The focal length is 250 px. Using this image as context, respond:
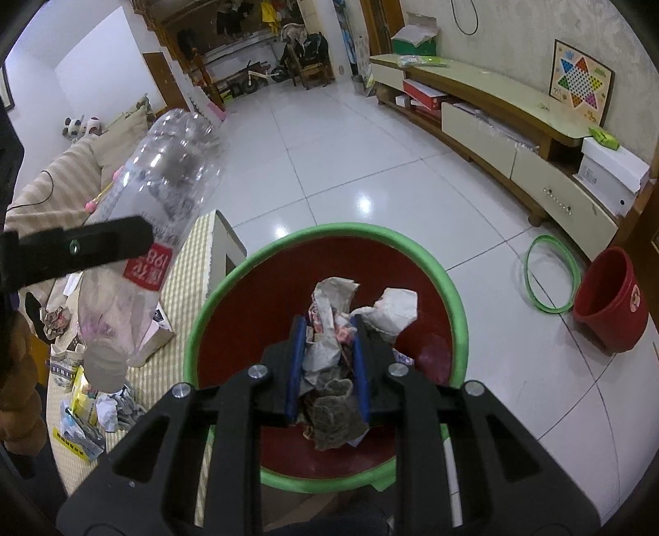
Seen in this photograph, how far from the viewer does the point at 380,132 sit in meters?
1.37

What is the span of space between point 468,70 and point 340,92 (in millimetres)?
1534

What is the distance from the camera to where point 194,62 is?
7.508ft

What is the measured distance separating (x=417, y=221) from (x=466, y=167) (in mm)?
442

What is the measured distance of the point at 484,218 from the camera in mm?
802

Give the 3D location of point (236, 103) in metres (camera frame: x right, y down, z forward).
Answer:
(-1.412, -2.369, 3.157)

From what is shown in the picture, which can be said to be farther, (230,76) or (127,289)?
(230,76)

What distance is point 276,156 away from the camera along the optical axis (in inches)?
57.56

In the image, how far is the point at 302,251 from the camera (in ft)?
0.88

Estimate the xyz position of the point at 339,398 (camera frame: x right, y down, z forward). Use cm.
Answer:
(0.4, 5.3, 8.6)

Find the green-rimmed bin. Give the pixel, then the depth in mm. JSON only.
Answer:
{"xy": [453, 305], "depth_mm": 170}

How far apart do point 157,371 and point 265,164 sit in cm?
139.8

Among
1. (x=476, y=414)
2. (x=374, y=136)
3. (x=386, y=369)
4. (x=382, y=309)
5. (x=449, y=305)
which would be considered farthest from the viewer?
(x=374, y=136)

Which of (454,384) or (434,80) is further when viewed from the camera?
(434,80)

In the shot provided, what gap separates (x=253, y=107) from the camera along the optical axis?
8.424 feet

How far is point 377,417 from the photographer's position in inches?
2.45

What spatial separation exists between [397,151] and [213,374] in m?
1.27

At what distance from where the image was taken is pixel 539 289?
58.1 cm
